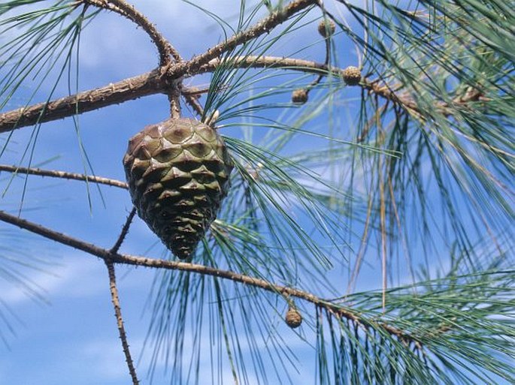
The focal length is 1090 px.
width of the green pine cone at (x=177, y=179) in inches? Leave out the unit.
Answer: 3.7
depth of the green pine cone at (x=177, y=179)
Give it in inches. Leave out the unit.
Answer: 39.3
